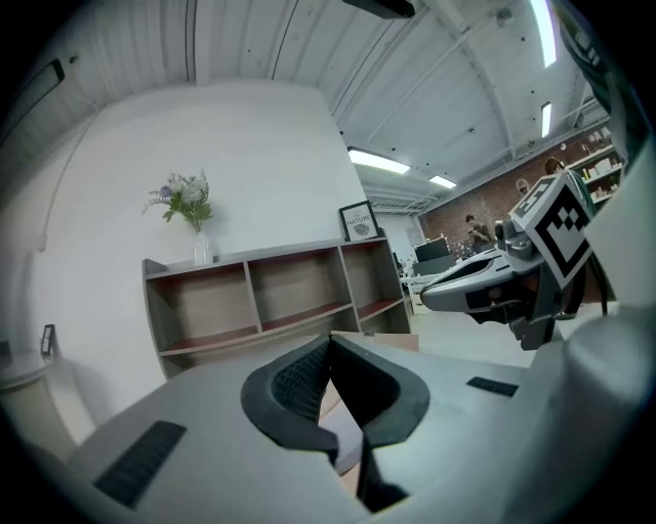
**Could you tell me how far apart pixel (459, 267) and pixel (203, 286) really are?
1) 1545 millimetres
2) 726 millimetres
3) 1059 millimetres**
2)

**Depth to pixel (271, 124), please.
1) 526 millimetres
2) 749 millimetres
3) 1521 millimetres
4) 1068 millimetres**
2)

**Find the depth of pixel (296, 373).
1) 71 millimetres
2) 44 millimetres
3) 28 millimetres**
1)

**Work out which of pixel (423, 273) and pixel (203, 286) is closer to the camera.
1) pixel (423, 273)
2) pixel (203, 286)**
2)

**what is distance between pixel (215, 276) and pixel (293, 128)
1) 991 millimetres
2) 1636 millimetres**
1)

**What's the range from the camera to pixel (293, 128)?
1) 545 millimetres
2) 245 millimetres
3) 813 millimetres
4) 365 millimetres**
3)

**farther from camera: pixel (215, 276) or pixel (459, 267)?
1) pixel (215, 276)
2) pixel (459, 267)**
1)

